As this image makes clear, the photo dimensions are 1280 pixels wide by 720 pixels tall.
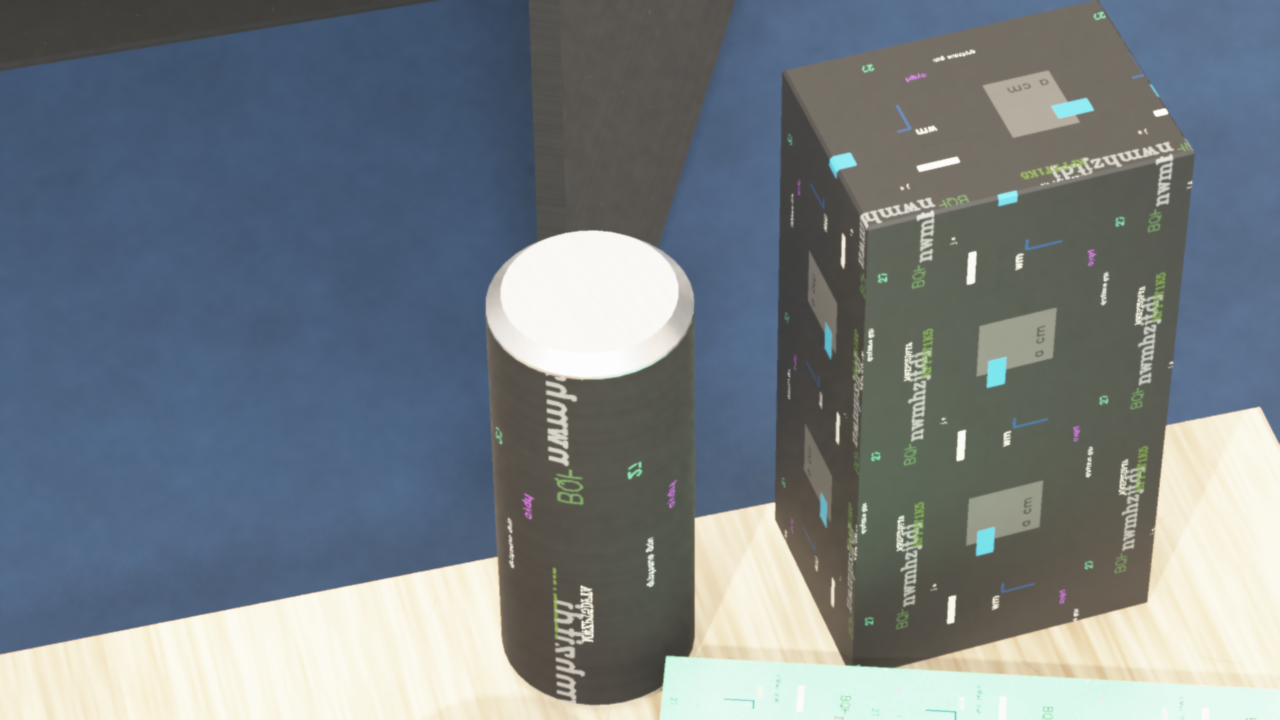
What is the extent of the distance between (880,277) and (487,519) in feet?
3.61

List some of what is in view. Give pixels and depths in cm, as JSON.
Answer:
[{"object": "can", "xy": [593, 465], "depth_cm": 111.6}]

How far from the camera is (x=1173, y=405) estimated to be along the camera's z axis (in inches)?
87.68

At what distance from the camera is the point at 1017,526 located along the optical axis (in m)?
1.17

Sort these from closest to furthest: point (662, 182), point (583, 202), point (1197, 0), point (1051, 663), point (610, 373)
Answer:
point (610, 373)
point (1051, 663)
point (583, 202)
point (662, 182)
point (1197, 0)

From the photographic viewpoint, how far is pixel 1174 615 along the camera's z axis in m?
1.21

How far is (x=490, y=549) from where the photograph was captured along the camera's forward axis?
2.16 meters

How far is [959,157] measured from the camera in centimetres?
109.3

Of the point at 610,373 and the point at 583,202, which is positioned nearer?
the point at 610,373

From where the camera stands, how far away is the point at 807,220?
1128 mm

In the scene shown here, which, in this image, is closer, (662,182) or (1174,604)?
(1174,604)

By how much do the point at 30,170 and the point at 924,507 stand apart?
1.28 metres

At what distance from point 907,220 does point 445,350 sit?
3.921ft

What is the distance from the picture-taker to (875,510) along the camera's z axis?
1148 mm

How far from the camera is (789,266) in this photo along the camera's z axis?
1.16 metres

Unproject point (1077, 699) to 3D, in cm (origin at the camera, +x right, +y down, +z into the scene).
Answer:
(11.5, 8.9, 115.4)

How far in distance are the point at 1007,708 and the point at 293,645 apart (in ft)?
0.65

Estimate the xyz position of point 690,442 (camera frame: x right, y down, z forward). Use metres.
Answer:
(0.013, 0.021, 1.137)
